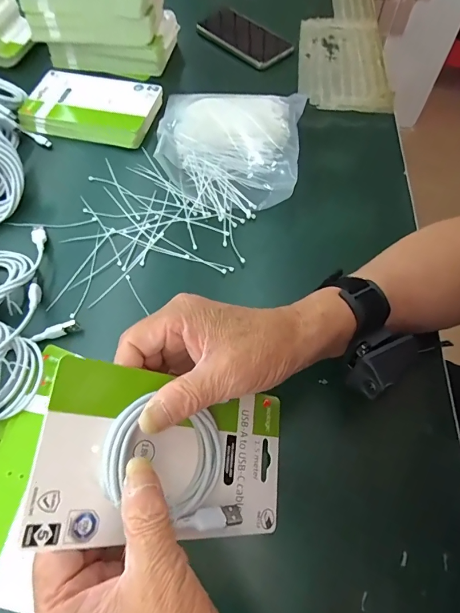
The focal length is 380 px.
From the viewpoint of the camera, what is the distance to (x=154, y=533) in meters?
0.192

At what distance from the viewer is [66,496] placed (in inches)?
8.10

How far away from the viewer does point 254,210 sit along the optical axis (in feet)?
1.428

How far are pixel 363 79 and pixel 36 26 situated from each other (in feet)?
1.486

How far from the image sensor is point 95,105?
0.505 metres

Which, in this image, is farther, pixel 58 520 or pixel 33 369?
pixel 33 369

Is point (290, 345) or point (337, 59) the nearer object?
point (290, 345)

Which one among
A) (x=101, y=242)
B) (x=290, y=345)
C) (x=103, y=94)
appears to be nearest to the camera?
(x=290, y=345)

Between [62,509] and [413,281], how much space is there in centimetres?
29.3

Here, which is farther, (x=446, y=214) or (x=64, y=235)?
(x=446, y=214)

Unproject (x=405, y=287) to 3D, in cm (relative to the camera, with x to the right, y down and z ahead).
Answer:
(14.4, -1.5, 30.9)

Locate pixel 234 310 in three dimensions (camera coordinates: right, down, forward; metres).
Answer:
(0.003, 0.003, 0.257)

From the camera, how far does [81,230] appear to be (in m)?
0.441

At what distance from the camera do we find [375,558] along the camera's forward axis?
315 mm

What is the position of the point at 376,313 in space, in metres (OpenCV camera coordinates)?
(0.115, 0.006, 0.297)

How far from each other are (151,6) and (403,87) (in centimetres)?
120.8

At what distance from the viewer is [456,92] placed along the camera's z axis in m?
1.424

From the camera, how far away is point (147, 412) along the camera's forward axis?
22.1 centimetres

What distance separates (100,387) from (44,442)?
40 mm

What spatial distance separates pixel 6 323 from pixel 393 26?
1.333 meters

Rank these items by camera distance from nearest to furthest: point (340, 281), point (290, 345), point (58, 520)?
1. point (58, 520)
2. point (290, 345)
3. point (340, 281)

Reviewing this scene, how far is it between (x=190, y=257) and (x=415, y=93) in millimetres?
1433

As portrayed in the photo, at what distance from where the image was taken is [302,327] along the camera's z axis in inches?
10.51
